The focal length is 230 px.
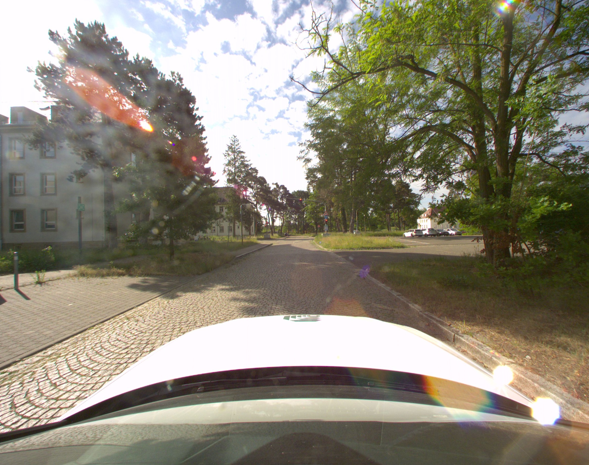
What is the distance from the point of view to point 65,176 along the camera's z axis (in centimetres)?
2206

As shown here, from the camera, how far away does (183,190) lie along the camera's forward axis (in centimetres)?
1230

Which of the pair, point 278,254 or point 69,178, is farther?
point 69,178

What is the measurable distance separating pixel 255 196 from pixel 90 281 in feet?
157

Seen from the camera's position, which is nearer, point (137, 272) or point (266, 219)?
point (137, 272)

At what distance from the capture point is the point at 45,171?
2212 cm

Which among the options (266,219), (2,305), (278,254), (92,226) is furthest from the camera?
(266,219)

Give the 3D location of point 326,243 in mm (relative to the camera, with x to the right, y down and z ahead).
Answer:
(3083, 1031, 21290)

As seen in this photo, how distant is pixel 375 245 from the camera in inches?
735

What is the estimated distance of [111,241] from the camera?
19456 millimetres

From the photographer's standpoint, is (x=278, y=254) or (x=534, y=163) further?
(x=278, y=254)

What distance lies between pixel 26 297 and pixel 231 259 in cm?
777

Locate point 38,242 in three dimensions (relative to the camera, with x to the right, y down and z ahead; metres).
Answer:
(-24.58, 0.96, 22.19)

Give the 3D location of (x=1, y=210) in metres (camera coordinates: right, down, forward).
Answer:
(-28.22, -2.14, 22.26)

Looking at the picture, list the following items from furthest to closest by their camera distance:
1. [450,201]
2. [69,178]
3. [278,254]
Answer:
[69,178] → [278,254] → [450,201]

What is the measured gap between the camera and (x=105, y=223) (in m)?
19.3

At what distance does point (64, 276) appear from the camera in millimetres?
8869

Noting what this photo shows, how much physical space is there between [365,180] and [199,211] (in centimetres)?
813

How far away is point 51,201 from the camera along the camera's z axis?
22137mm

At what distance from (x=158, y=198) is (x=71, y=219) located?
18.2m

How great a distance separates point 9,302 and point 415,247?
2156 cm

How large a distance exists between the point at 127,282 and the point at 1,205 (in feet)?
88.8

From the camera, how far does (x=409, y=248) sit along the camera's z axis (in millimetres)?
17425
